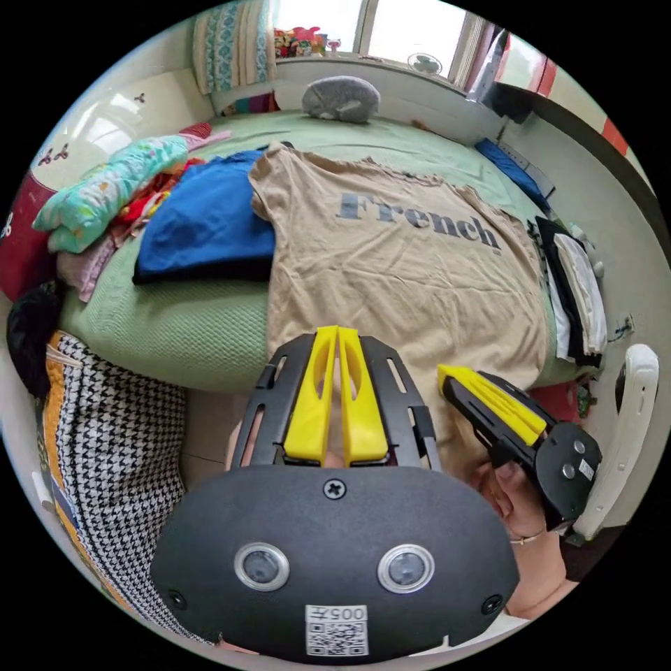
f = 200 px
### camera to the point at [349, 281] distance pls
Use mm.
304 mm

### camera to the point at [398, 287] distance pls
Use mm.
304 mm

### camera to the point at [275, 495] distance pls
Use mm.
44 mm

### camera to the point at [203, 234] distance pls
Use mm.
246 mm

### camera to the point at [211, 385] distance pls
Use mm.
286 mm

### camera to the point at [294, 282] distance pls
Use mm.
305 mm

